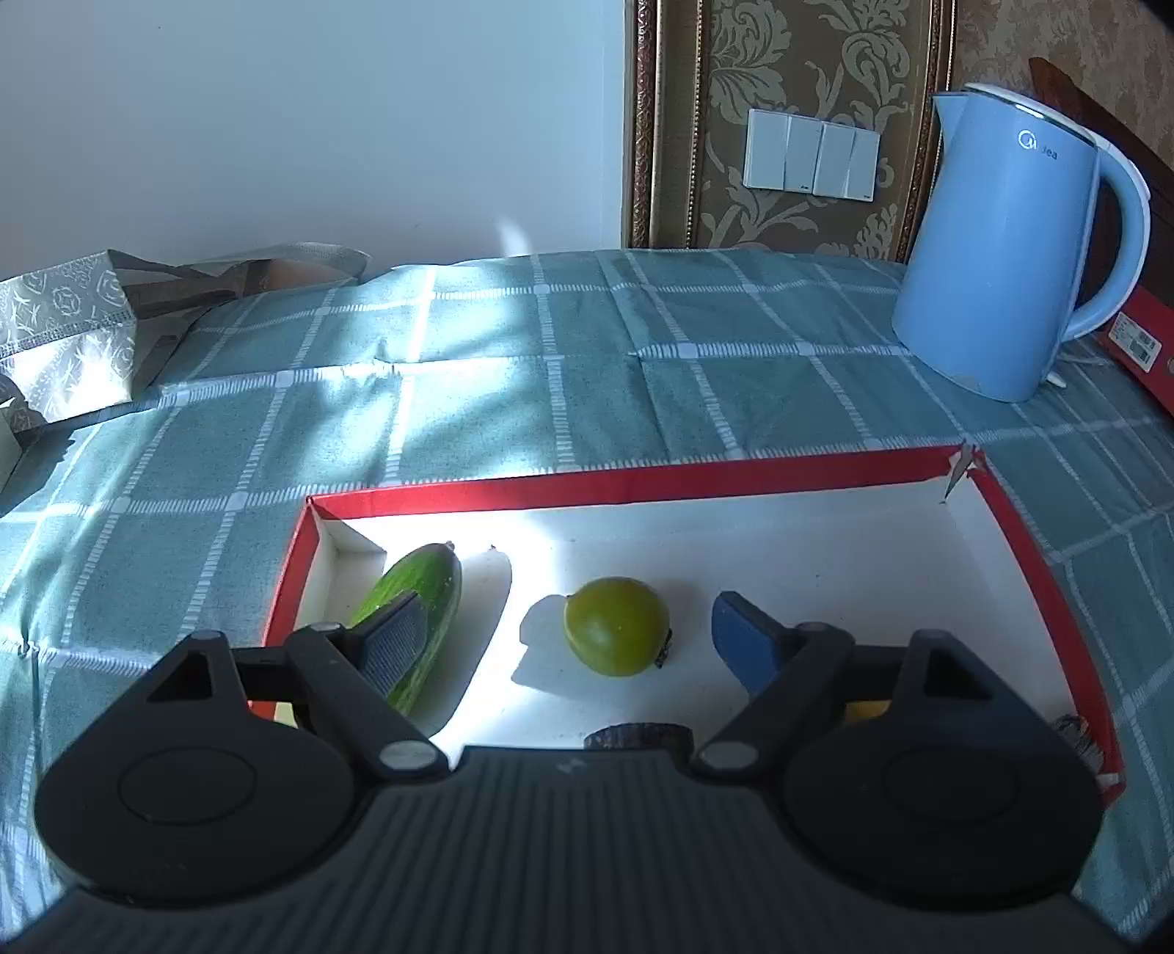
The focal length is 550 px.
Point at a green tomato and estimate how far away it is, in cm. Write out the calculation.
Location: (617, 621)
Opposite edges: (565, 630), (669, 623)
Size in pixels = sqrt((669 - 565)^2 + (630 - 623)^2) = 104 px
True size: about 3.5 cm
Distance from the camera = focal length * true size / size in pixels = 550 * 3.5 / 104 = 18.5 cm
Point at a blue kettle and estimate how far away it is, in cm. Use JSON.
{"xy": [984, 310], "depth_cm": 30.3}
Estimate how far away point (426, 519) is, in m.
0.223
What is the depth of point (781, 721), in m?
0.066
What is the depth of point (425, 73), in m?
0.426
